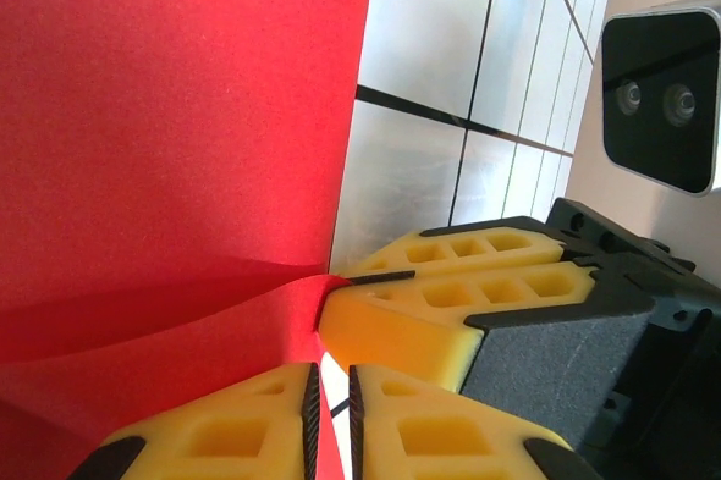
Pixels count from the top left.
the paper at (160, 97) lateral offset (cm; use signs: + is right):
-2.8
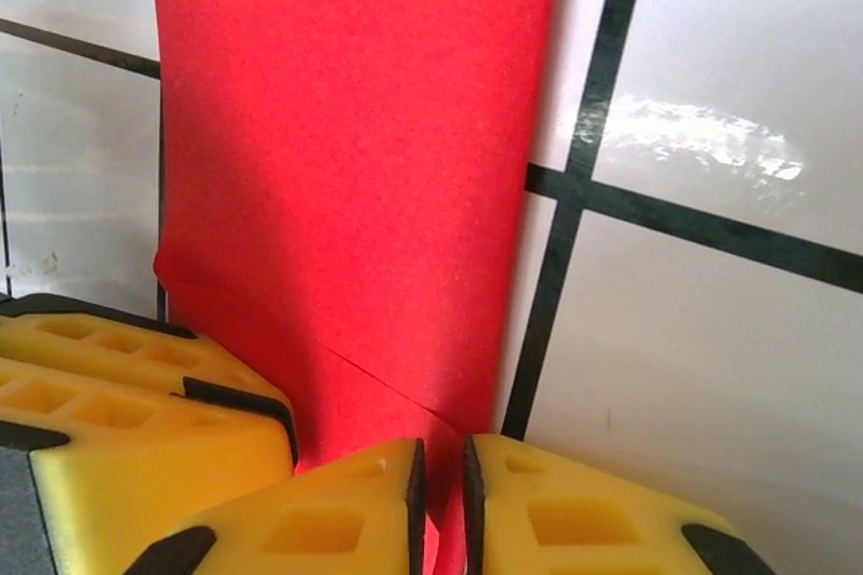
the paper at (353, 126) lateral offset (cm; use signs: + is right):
-1.5
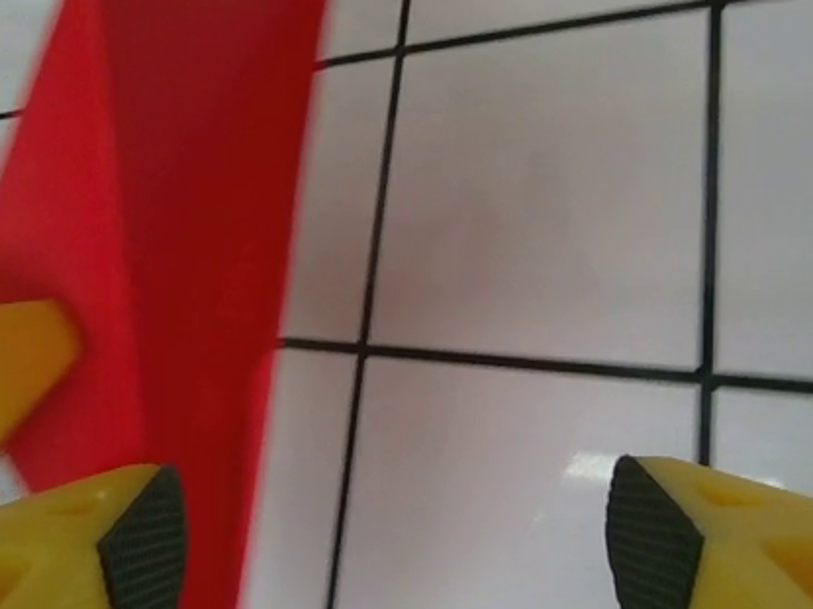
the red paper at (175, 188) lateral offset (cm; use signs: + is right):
-4.3
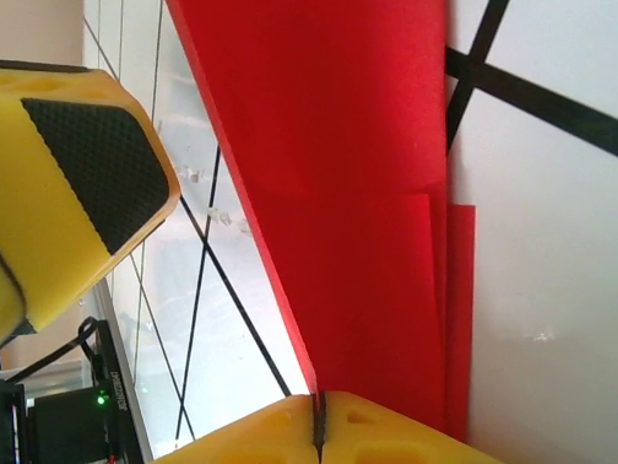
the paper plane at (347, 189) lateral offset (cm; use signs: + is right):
0.5
